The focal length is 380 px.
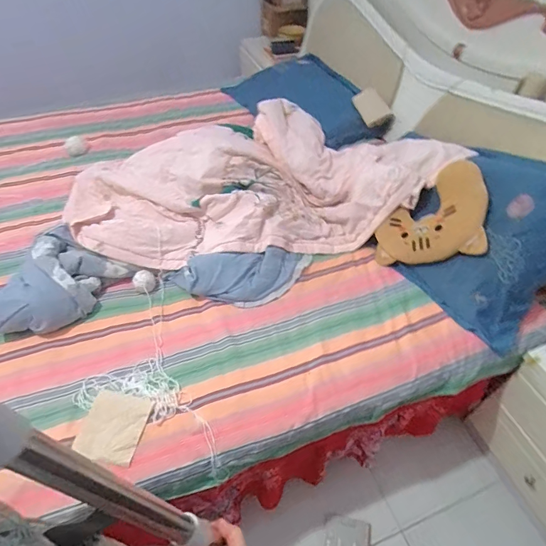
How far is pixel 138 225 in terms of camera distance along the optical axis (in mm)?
1086

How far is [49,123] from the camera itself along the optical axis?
1642 mm

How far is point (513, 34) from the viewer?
3.761 ft

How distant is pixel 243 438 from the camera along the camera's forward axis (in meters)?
0.817

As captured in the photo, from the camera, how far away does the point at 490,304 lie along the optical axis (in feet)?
3.074

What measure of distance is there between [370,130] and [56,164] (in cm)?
121.0

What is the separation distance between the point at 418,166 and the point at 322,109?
0.664 meters

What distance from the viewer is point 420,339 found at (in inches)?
37.62

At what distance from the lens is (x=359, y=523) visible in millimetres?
1095

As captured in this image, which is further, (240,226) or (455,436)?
(455,436)

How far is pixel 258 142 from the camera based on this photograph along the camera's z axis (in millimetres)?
1263

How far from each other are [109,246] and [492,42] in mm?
1332

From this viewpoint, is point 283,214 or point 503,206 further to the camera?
point 283,214

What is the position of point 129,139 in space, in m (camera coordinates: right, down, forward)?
(-0.608, -0.568, 1.613)

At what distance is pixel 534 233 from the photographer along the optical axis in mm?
896

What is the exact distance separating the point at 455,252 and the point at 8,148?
1.666 meters

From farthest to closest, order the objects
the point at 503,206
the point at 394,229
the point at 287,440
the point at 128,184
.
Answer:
the point at 128,184 → the point at 394,229 → the point at 503,206 → the point at 287,440

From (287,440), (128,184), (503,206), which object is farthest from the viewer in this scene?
(128,184)

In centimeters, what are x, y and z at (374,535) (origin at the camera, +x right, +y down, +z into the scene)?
(30.1, 77.4, 112.4)

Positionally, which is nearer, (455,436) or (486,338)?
(486,338)

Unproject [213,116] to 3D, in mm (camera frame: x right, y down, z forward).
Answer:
(-262, -685, 1664)

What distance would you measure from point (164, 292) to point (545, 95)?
123.1cm

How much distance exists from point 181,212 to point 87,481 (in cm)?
93.3
